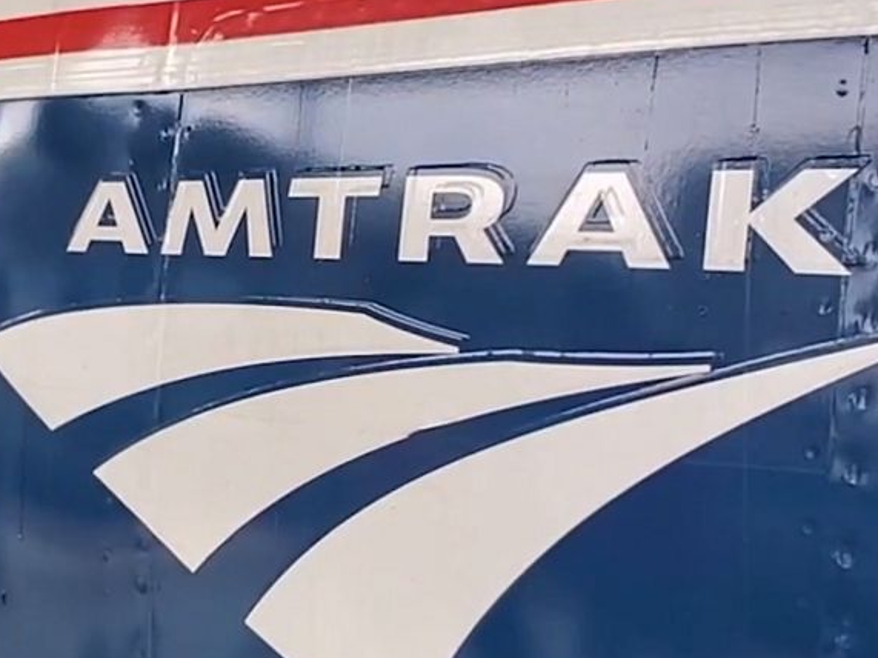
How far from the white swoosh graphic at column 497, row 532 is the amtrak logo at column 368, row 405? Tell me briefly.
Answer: Straight line: 0.19 meters.
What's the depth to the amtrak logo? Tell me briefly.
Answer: Estimated at 2.01 meters.
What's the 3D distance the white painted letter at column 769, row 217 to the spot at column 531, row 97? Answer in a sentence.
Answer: I get 0.28 meters.
